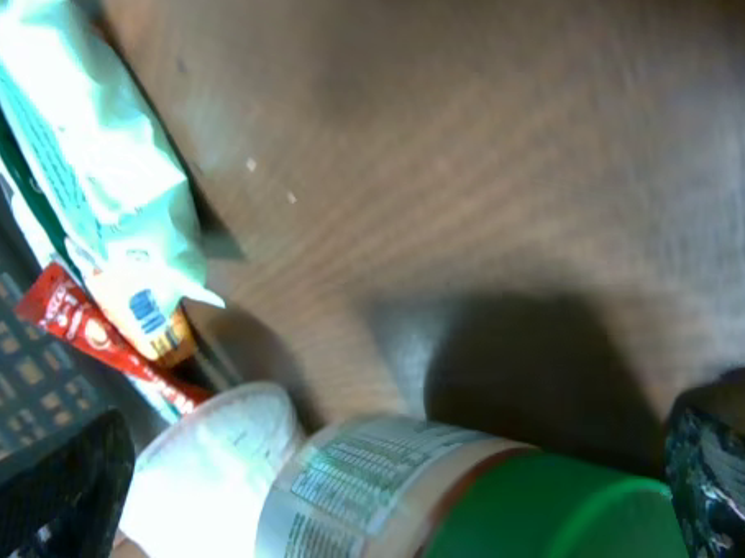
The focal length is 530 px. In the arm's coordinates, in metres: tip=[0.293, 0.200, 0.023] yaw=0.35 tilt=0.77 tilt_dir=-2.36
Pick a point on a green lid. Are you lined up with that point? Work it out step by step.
Green lid: at (548, 507)
Where the gripper would land if lowered vertically: (505, 336)
Offset right in the picture ≈ 0.026 m
Offset up in the picture ≈ -0.005 m
Picture right, in the arm's axes = (cos(yaw), sin(yaw)) = (cos(0.35), sin(0.35)) = (0.939, 0.343)
Picture up, in the arm's axes = (-sin(yaw), cos(yaw)) = (-0.343, 0.939)
Move = offset right · picture right + offset up · picture up = 0.026 · (0.939, 0.343) + (-0.005) · (-0.343, 0.939) = (0.026, 0.004) m
New position = tip + move = (0.293, 0.200) + (0.026, 0.004) = (0.319, 0.204) m
Length of the move = √(0.026² + 0.004²) = 0.026 m
Lined up (within 0.02 m)? 0.026 ≥ 0.02, so no
